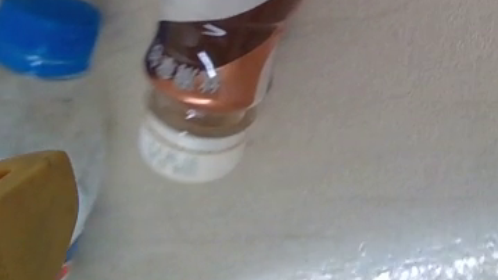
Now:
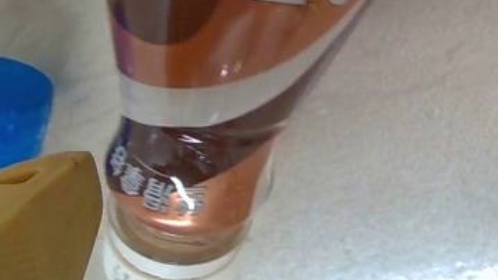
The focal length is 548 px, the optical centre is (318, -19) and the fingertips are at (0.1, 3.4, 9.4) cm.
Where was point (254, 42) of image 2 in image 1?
out of view
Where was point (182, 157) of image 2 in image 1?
[206, 45]
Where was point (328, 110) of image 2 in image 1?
[317, 33]
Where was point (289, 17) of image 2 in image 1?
out of view
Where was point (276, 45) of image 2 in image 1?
out of view
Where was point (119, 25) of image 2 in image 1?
out of view
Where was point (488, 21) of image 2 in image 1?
out of view
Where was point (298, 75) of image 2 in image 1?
out of view
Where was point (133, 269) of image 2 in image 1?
[165, 142]
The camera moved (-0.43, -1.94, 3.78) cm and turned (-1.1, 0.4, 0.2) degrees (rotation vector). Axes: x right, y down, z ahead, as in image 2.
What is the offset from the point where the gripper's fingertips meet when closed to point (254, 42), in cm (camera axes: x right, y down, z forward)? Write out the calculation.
Match in image 1: out of view, so can't triangulate
Depth ≈ 8.6 cm
Right of the camera = (x − centre x) × depth ÷ focal length = (254 − 318) × 8.6 ÷ 548 = -1.0 cm
Down from the camera = (y − centre y) × depth ÷ focal length = (42 − (-19)) × 8.6 ÷ 548 = 1.0 cm
From the fingertips = (right, down, depth) − fingertips = (-1.0, 1.0, 8.6) − (0.1, 3.4, 9.4) = (-1.1, -2.4, -0.8) cm
Is that point where the fingertips would close? no
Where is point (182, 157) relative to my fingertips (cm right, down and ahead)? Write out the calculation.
Match in image 1: (206, 45)
Lens distortion: small
Corrected for the turn = (206, 45) rotated by (1.1, -0.4, -0.2) degrees = (202, 35)
Shift in y = 35 − 157 = -122 px
Pixels from centre = 35 − (-19) = 54 px
Depth = (focal length × move down − pixels from centre × move ahead) ÷ shift = (548 × (-1.94) − 54 × 3.78) ÷ (-122) = (-1063.12 − 204.12) ÷ (-122) = -1267.24 ÷ (-122) = 10.4 cm
Right of the camera = (x − centre x) × depth ÷ focal length = (182 − 318) × 10.4 ÷ 548 = -2.6 cm
Down from the camera = (y − centre y) × depth ÷ focal length = (157 − (-19)) × 10.4 ÷ 548 = 3.3 cm
From the fingertips = (right, down, depth) − fingertips = (-2.6, 3.3, 10.4) − (0.1, 3.4, 9.4) = (-2.7, -0.1, 1.0) cm
Is that point where the fingertips would close? maybe
